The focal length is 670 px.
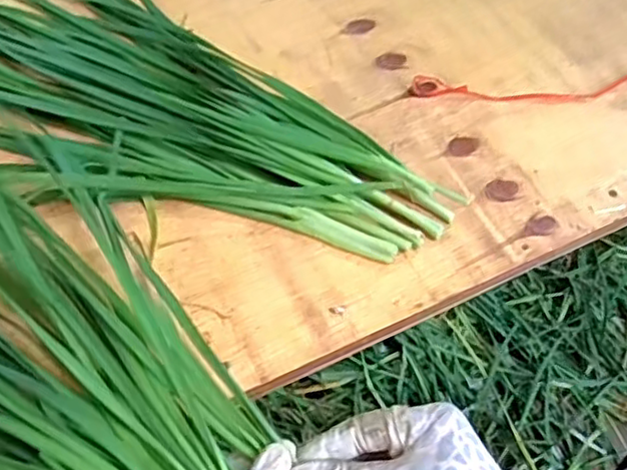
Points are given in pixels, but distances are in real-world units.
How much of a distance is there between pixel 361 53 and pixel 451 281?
0.784 feet

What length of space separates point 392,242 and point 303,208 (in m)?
0.064

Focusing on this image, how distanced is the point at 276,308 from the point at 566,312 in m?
0.781

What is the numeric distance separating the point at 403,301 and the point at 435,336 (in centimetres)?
61.2

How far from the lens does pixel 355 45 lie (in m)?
0.586

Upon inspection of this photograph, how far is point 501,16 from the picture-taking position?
0.612 meters

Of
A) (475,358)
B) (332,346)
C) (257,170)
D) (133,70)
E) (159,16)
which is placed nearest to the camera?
(332,346)

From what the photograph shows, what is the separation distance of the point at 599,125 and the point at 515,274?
17.4 centimetres

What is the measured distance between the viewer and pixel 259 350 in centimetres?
41.1

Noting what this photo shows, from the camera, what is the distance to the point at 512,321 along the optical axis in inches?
41.88

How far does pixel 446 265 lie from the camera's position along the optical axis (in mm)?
448

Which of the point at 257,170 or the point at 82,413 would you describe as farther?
the point at 257,170

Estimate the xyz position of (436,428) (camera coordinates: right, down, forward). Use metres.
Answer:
(0.062, 0.097, 0.324)

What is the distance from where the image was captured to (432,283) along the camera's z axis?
0.439m

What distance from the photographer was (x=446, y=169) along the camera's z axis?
498 mm

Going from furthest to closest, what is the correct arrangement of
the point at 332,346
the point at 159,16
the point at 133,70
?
the point at 159,16 → the point at 133,70 → the point at 332,346

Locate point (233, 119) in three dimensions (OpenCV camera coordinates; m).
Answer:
(-0.055, -0.083, 0.503)

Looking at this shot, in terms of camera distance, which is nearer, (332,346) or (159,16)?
(332,346)

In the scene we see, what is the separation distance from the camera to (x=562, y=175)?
19.41 inches

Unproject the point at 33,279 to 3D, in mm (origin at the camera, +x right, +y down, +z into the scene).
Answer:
(-154, 26, 395)

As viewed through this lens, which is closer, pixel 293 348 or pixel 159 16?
pixel 293 348

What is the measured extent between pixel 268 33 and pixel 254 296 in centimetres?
27.0

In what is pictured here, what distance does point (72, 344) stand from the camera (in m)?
0.373
